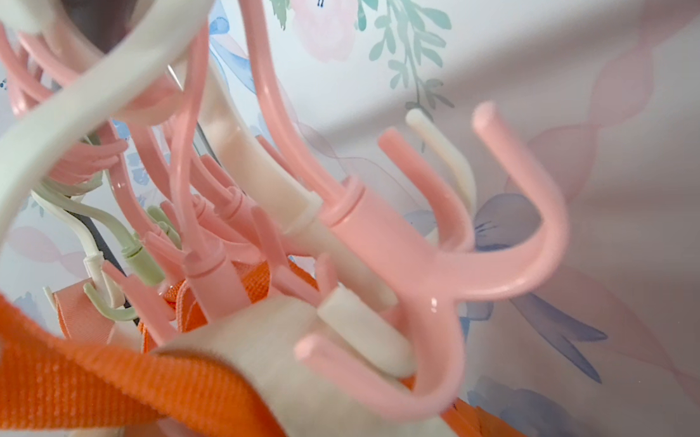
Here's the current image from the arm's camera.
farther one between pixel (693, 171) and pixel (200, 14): Pixel (693, 171).
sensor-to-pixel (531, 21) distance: 0.259 m.
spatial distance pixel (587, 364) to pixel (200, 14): 0.370 m.
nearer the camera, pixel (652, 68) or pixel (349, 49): Pixel (652, 68).
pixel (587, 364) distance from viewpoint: 0.351 m.
